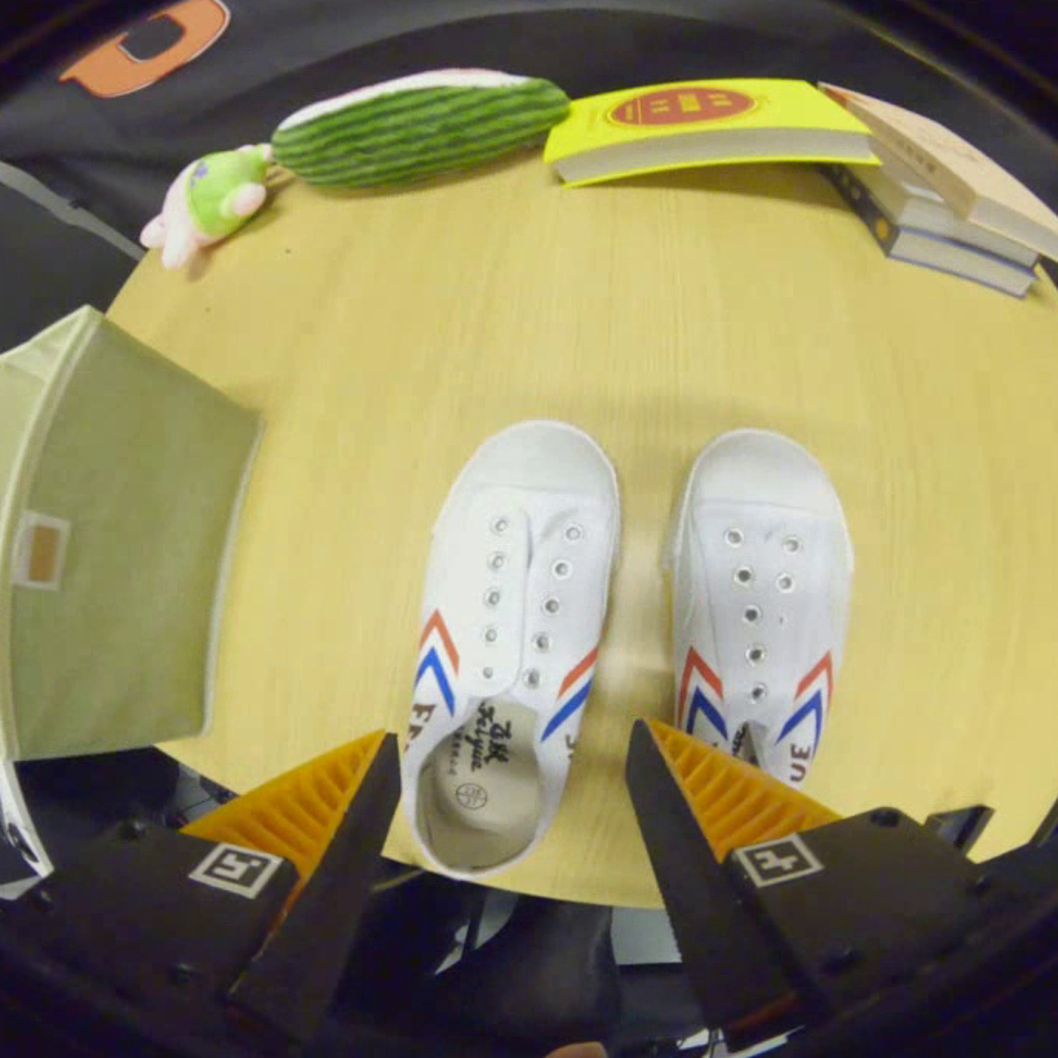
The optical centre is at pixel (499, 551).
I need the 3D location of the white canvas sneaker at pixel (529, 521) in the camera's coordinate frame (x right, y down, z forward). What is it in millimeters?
(13, -15, 219)
